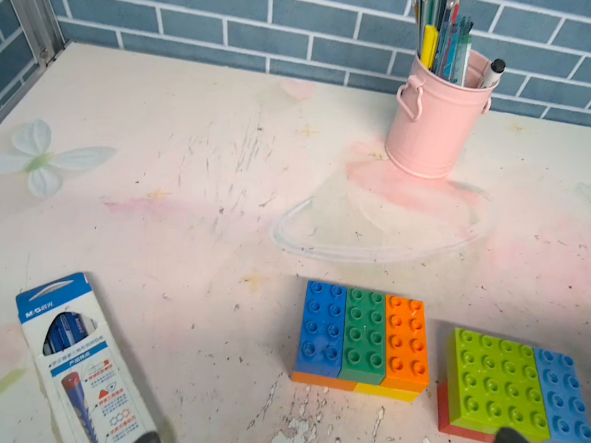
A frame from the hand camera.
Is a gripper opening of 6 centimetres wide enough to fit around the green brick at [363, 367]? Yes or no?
Yes.

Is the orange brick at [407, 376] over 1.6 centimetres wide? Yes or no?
Yes.

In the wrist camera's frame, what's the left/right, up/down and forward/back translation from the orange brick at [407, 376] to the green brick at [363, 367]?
Left: 3.2 centimetres, up: 0.6 centimetres, back: 0.1 centimetres.

